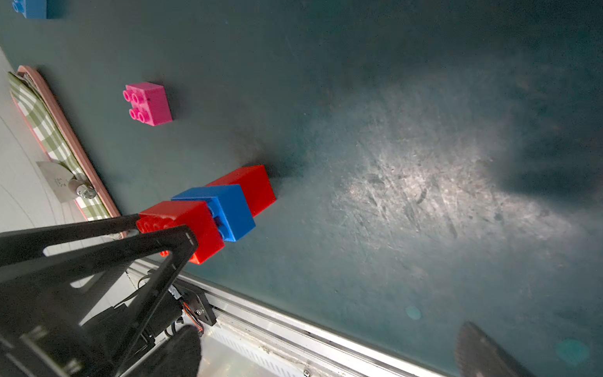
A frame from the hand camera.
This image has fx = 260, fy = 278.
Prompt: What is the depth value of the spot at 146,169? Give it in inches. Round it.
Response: 15 in.

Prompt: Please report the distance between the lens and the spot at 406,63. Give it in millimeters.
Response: 128 mm.

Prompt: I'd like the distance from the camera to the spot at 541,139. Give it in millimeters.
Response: 106 mm.

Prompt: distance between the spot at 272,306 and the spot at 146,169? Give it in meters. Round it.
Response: 0.24 m.

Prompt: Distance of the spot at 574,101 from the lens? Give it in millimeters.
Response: 96 mm.

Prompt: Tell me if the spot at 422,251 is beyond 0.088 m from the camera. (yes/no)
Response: Yes.

